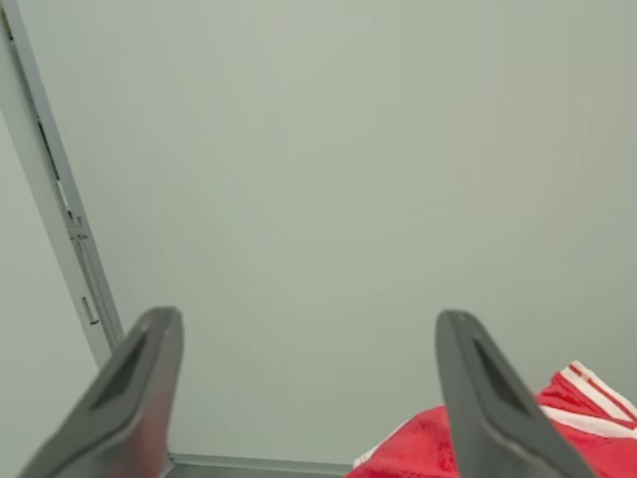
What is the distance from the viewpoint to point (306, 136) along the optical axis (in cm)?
79.1

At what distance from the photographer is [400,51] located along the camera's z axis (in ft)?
2.361

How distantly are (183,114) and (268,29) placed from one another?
16.4 cm

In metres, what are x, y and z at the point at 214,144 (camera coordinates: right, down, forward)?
(-0.136, -0.126, 0.838)

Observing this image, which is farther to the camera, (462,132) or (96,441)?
(462,132)

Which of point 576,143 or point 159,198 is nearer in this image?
point 576,143

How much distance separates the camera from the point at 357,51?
73.6 centimetres

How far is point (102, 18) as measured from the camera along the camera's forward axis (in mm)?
836

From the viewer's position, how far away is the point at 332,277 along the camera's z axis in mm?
842

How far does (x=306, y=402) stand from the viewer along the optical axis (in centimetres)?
92.8

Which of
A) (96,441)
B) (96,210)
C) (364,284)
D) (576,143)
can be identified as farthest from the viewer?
(96,210)

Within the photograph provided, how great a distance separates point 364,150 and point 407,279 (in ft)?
0.557

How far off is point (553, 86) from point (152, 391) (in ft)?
2.214

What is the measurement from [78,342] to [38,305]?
73 millimetres

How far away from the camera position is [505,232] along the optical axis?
743mm

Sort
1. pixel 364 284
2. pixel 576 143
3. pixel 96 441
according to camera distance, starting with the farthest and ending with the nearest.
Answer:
pixel 364 284, pixel 576 143, pixel 96 441

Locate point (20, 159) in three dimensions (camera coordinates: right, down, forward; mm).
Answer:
(-308, -83, 647)

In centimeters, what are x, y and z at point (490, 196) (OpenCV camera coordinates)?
(19.6, -4.9, 73.5)

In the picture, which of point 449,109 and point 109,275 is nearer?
point 449,109

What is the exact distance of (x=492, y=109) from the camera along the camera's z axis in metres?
0.704

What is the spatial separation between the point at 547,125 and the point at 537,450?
26.35 inches

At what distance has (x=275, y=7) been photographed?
751 mm

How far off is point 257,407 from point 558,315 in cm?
46.8
